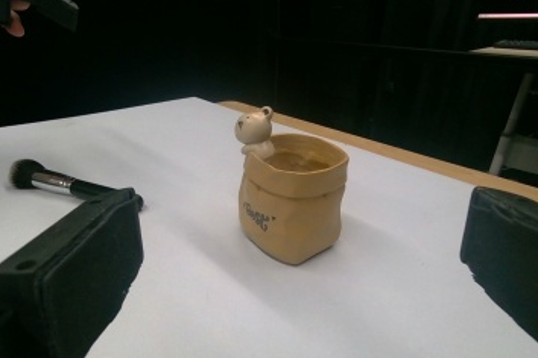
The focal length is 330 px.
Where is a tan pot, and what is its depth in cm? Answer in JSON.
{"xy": [291, 190], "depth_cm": 21.6}
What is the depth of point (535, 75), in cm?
129.4
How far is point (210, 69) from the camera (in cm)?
126.0
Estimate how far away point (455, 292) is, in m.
0.227
